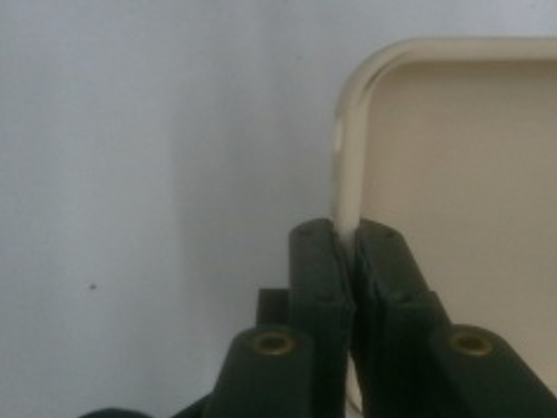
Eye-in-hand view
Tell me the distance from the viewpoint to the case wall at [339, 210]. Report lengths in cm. 12.6 cm
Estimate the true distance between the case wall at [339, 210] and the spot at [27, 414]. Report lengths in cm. 10.9 cm
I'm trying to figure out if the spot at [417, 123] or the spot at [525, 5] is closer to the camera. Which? The spot at [417, 123]
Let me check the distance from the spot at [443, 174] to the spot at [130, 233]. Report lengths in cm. 10.0 cm
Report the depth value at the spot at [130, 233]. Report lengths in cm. 16.8 cm
